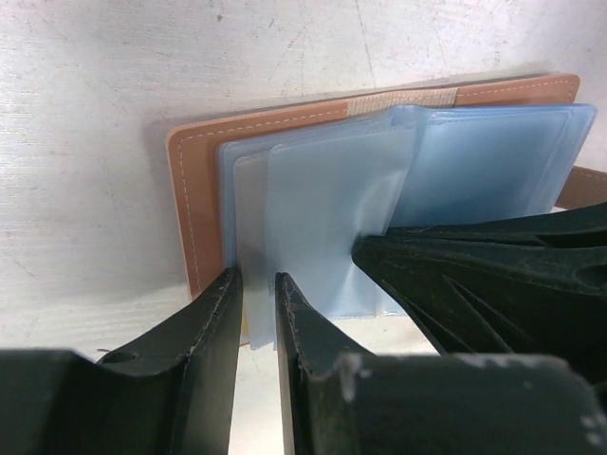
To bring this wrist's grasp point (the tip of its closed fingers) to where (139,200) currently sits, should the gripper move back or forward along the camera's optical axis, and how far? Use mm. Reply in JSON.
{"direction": "back", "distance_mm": 24}

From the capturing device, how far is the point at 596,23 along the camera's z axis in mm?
167

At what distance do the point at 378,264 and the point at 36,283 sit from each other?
11.9 cm

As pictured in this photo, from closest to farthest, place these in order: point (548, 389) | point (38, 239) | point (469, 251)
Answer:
point (548, 389) → point (38, 239) → point (469, 251)

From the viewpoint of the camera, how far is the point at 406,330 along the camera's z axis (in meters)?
0.235

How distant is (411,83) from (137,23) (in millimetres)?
91

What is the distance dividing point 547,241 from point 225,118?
10.8 centimetres

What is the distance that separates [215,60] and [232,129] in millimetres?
20

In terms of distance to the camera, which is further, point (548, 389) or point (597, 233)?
point (597, 233)

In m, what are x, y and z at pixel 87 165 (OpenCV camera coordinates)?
(-0.062, -0.018, 0.113)

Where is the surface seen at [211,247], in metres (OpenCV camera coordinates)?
(-0.032, 0.007, 0.141)

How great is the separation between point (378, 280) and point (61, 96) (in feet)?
0.400

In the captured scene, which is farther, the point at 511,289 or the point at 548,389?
the point at 511,289

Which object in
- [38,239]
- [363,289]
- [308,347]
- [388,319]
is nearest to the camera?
[308,347]

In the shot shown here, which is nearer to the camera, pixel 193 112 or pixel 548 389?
pixel 548 389

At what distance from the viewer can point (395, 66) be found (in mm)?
139

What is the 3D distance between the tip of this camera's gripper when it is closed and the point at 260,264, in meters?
0.005

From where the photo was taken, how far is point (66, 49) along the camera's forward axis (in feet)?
0.315

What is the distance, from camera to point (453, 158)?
5.83 inches

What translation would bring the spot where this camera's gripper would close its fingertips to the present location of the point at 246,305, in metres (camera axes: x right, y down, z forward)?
(-0.006, 0.012, 0.010)

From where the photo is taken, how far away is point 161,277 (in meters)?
0.144

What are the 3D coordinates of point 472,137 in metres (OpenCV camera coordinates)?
(0.058, -0.031, 0.145)

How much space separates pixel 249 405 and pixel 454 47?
0.611 feet

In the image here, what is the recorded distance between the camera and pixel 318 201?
0.465 feet

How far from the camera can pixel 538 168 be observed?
0.162 m

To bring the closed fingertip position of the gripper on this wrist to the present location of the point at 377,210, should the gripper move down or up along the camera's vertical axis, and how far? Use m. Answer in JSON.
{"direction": "up", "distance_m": 0.025}

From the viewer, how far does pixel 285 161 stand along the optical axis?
0.421 feet
